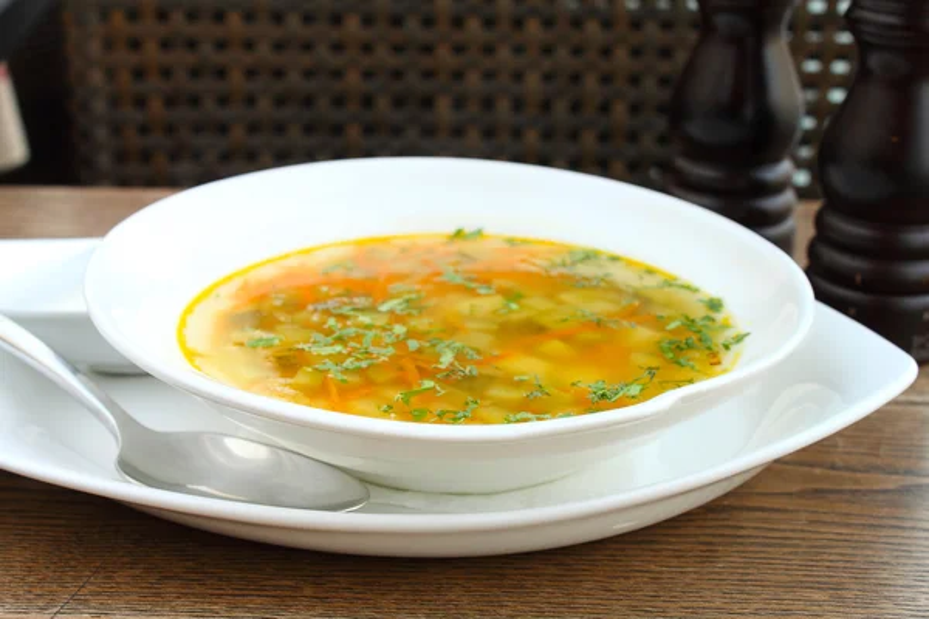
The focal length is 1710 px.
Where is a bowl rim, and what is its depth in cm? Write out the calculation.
Location: (443, 429)
Endpoints: (90, 318), (802, 336)
Apparent size = √((802 - 90)² + (336 - 318)²) = 712 px
True size ≈ 19.5 cm
Distance from the camera = focal length × true size / apparent size = 1710 × 19.5 / 712 = 46.8 cm
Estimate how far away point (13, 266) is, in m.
0.62
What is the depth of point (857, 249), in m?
0.65
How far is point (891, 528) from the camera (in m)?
0.53
